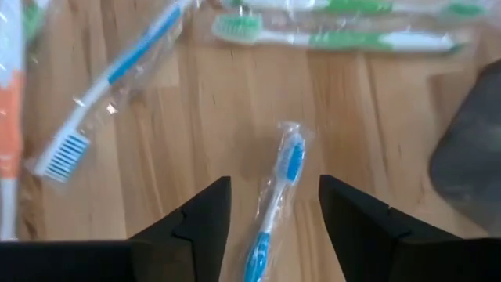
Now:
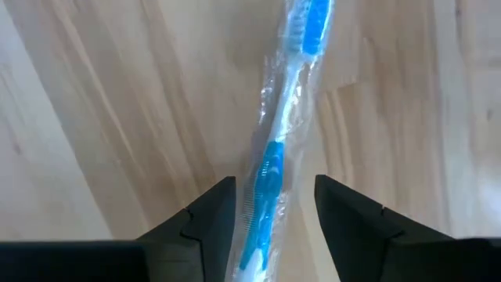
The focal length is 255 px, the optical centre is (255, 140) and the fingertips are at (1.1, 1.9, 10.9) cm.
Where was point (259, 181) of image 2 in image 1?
[250, 261]
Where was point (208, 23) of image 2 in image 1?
[230, 155]
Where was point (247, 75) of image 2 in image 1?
[250, 186]
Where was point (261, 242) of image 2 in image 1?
out of view
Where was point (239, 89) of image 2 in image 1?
[243, 195]
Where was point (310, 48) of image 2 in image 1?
[291, 176]
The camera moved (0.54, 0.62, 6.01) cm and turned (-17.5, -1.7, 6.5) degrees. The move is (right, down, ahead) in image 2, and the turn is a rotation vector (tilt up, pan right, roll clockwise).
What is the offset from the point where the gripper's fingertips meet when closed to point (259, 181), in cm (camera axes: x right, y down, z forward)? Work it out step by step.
In image 1: (250, 261)
Lens distortion: small
With the camera's turn undone = (250, 261) rotated by (17.5, 1.7, -6.5) degrees = (266, 175)
Parallax in x = 266 − 259 = 7 px, too small to triangulate
Estimated depth ≈ 10.9 cm
Right of the camera = (x − centre x) × depth / focal length = (259 − 255) × 10.9 / 255 = 0.2 cm
Down from the camera = (y − centre y) × depth / focal length = (181 − 140) × 10.9 / 255 = 1.8 cm
Offset = (right, down, depth) − fingertips = (0.2, 1.8, 10.9) − (1.1, 1.9, 10.9) = (-0.9, -0.1, 0.0) cm
Between the fingers? yes
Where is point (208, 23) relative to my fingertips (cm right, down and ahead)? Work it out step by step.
In image 1: (230, 155)
Lens distortion: small
With the camera's turn undone = (230, 155) rotated by (17.5, 1.7, -6.5) degrees = (234, 78)
Parallax in y = 78 − 23 = 55 px
Pixels from centre = 78 − 140 = -62 px
Depth = (focal length × move down − pixels from centre × move ahead) / parallax = (255 × 0.62 − (-62) × 6.01) / 55 = (158.1 − (-372.62)) / 55 = 530.72 / 55 = 9.6 cm
Right of the camera = (x − centre x) × depth / focal length = (208 − 255) × 9.6 / 255 = -1.8 cm
Down from the camera = (y − centre y) × depth / focal length = (23 − 140) × 9.6 / 255 = -4.4 cm
Offset = (right, down, depth) − fingertips = (-1.8, -4.4, 9.6) − (1.1, 1.9, 10.9) = (-2.9, -6.3, -1.3) cm
Between the fingers? no
